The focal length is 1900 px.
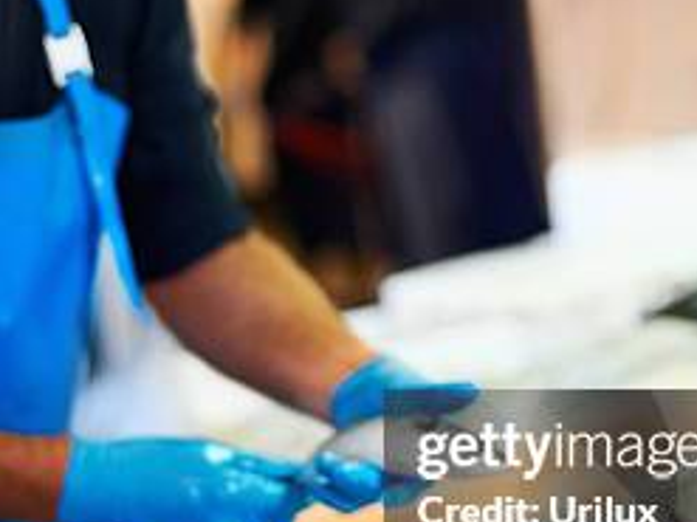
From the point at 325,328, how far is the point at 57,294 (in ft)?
0.89

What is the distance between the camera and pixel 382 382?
5.24ft

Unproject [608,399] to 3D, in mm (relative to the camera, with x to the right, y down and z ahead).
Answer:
(196, 105, 1453)

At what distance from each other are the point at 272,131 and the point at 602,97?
439mm

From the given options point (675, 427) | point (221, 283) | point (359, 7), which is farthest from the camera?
point (359, 7)

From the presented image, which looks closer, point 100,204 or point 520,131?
point 100,204

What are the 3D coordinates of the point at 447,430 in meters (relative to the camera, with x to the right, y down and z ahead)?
(0.08, 0.13, 1.47)

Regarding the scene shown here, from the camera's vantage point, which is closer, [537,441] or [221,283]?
[537,441]

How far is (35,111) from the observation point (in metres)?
1.48

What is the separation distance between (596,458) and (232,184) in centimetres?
46

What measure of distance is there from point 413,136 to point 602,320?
36cm

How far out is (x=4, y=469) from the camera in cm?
146

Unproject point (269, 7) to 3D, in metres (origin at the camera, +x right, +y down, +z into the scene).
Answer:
(-0.08, -0.27, 1.99)

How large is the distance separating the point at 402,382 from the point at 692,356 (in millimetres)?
310

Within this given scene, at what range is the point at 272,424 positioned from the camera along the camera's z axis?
1.82 m

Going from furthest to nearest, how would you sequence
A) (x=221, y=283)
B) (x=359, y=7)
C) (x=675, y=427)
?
(x=359, y=7), (x=221, y=283), (x=675, y=427)

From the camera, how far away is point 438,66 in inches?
80.5

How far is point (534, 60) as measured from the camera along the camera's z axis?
184cm

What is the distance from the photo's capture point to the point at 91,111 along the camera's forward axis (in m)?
1.49

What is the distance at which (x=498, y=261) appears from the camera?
205cm

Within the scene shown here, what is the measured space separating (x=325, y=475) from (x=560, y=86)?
0.50 meters

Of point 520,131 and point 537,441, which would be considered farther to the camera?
point 520,131

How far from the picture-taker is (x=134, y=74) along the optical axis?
1.58 metres
